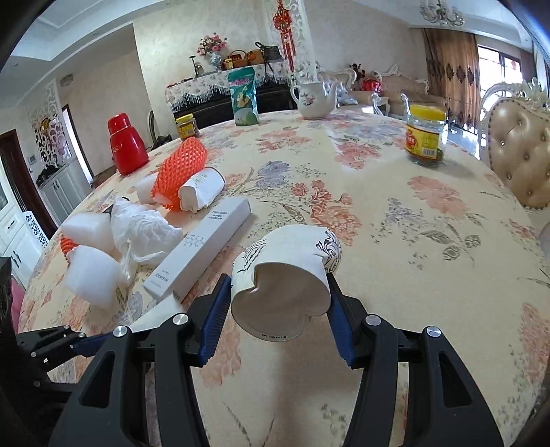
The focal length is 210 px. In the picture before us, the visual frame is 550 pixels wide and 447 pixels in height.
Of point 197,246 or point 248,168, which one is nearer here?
point 197,246

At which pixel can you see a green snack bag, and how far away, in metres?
(245, 96), 0.702 metres

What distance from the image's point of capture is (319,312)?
9.8 cm

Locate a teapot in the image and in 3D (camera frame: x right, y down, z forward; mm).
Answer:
(315,96), at (133, -455, 631)

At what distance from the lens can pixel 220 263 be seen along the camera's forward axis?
0.723 feet

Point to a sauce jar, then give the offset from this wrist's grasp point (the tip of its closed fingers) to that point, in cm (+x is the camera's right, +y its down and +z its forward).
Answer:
(426, 136), offset (26.8, -20.0, 15.6)

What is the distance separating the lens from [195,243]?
0.692 ft

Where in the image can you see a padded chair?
[519,148]

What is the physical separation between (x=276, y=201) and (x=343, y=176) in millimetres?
122

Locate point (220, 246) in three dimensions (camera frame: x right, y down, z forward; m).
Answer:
(-0.063, 0.021, 0.233)

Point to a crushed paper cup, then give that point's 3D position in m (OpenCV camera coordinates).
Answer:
(285, 275), at (0.004, 0.021, 0.091)

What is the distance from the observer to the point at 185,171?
1.019 ft

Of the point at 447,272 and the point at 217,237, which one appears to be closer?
the point at 447,272

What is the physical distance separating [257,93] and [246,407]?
9.026 ft

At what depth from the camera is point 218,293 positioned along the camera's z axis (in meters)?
0.10

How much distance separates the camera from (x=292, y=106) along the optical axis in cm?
246.1

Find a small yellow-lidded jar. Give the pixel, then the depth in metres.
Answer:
[187, 127], 0.761 metres

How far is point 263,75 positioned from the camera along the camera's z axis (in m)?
2.18

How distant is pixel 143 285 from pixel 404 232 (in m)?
0.28

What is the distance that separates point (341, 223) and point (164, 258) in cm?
20.4

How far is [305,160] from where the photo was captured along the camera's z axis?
40.0cm

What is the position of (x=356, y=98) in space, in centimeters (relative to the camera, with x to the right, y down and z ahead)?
(122.1, -197.6, 264.5)
